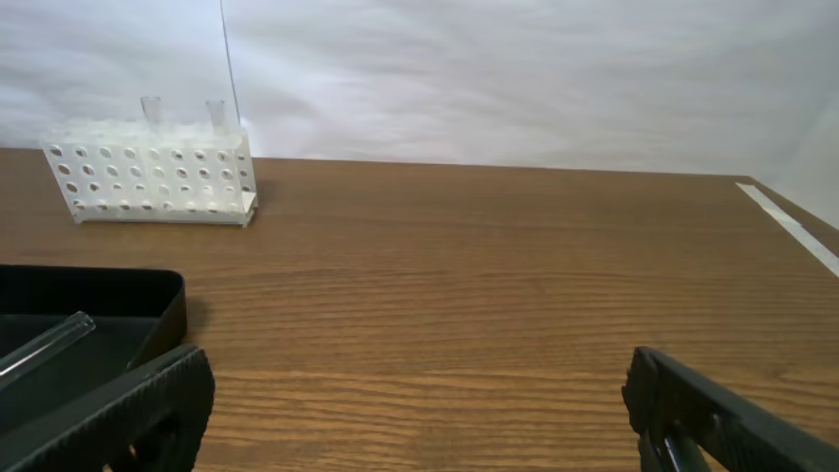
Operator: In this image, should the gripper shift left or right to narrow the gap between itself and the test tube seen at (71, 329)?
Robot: left
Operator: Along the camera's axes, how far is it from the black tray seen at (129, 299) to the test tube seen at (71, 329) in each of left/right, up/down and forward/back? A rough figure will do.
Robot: left 4 cm; down 2 cm; back 1 cm
